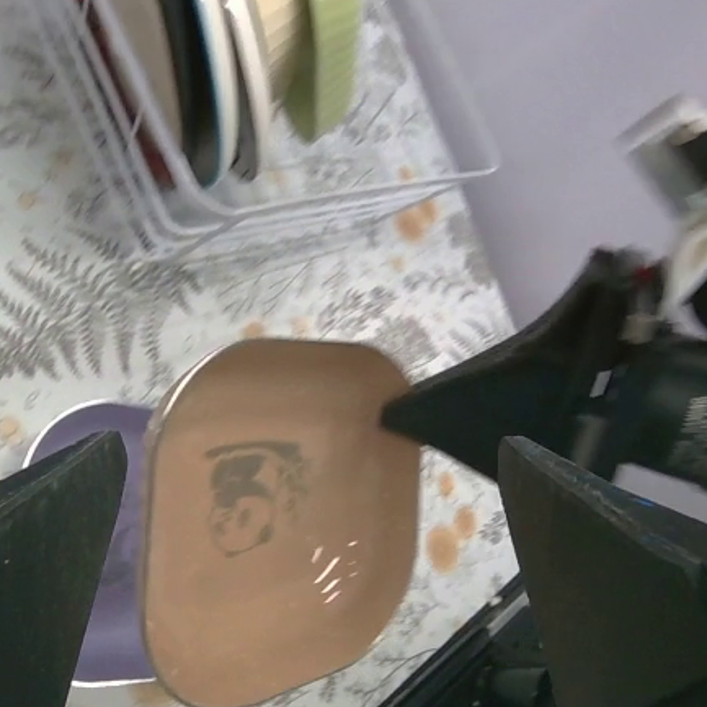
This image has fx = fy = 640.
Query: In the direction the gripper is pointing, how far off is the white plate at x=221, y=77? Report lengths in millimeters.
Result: Approximately 216 mm.
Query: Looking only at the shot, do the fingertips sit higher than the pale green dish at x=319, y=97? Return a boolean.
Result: False.
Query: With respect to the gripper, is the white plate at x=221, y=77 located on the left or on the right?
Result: The answer is left.
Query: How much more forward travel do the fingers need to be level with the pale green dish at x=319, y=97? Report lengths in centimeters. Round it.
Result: The pale green dish at x=319, y=97 is 28 cm ahead.
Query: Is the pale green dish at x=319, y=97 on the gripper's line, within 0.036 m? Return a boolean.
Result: False
